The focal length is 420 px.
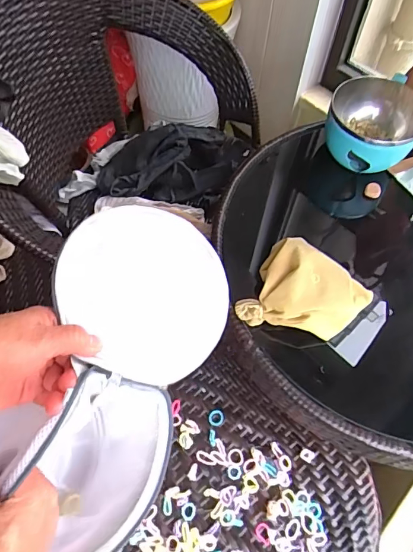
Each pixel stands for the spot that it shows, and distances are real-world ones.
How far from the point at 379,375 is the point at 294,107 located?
920 millimetres

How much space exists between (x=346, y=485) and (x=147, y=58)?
1019 millimetres

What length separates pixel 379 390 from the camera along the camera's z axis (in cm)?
142.9

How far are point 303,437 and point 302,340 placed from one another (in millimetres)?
178

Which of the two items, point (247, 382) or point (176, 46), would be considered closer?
point (247, 382)

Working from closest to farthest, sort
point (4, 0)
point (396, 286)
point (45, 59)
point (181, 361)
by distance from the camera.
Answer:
1. point (181, 361)
2. point (4, 0)
3. point (45, 59)
4. point (396, 286)

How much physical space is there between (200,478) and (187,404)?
108mm

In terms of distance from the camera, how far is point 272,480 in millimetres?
623

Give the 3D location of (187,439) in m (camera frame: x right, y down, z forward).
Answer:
(-0.029, 0.249, 0.645)

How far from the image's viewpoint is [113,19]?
808 millimetres

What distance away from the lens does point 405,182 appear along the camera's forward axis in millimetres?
691

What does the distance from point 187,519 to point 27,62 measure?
2.550 ft

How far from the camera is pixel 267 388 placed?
1.812ft

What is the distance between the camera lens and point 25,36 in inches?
27.94

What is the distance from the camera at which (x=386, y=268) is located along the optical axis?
55.42 inches

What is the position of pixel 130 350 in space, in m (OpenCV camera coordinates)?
(-0.067, 0.066, 0.374)

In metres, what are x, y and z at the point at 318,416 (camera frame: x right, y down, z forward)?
(0.137, 0.172, 0.519)

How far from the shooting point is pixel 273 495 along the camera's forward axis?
613 mm

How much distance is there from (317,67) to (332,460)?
3.345 feet

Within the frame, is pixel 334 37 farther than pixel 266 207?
No

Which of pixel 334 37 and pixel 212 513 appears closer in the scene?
pixel 212 513

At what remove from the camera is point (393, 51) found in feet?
4.43

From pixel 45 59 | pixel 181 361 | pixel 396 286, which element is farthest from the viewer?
pixel 396 286
